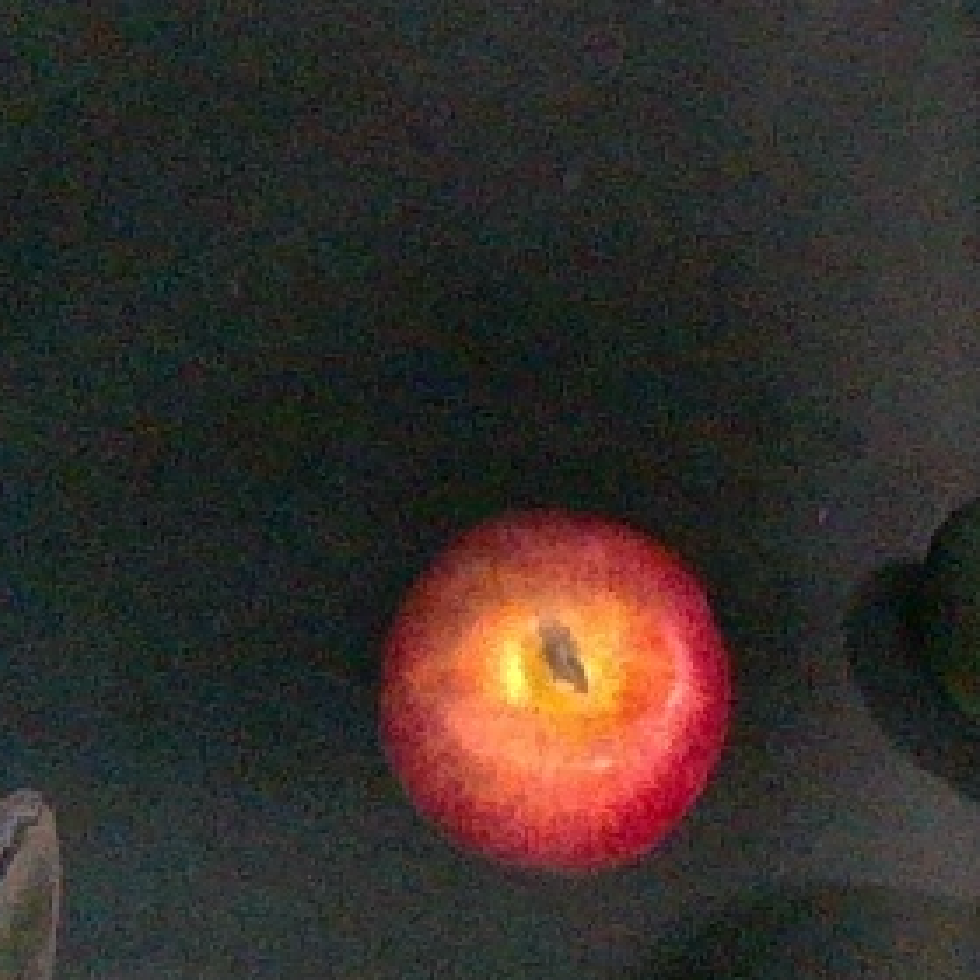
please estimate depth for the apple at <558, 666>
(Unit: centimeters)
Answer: 25.7 centimeters
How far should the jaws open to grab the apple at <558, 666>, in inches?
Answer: 2.6 inches
